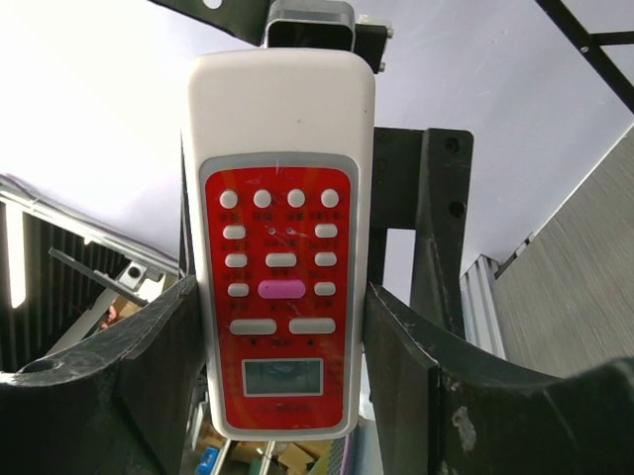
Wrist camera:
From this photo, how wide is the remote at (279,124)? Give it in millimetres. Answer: About 51 millimetres across.
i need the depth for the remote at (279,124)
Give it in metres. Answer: Close to 0.115 metres.
